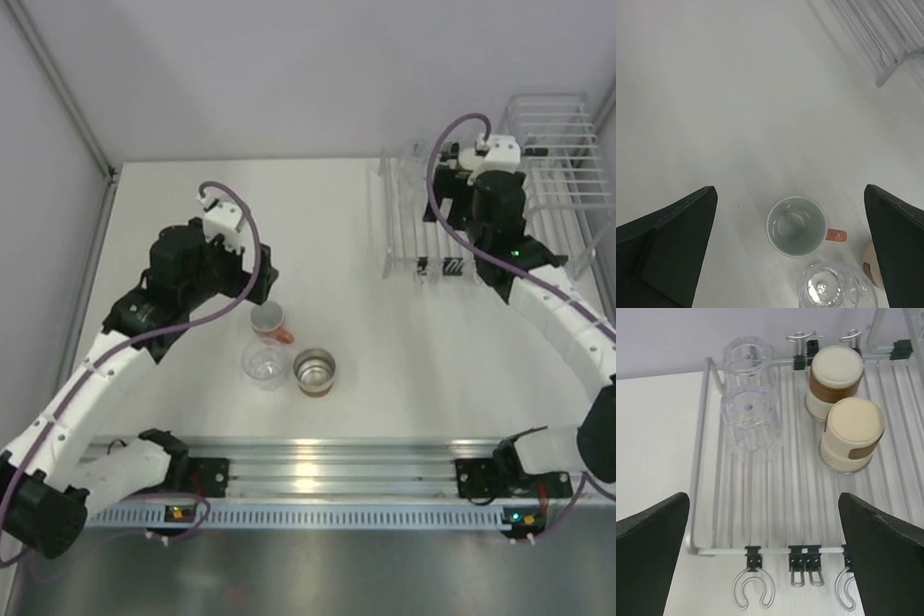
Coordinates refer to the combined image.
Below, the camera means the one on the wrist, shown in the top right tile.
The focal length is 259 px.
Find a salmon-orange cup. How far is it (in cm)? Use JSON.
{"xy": [796, 226], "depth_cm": 36.4}
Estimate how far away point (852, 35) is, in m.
0.46
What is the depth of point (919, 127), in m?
0.42
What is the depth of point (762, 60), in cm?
43.5
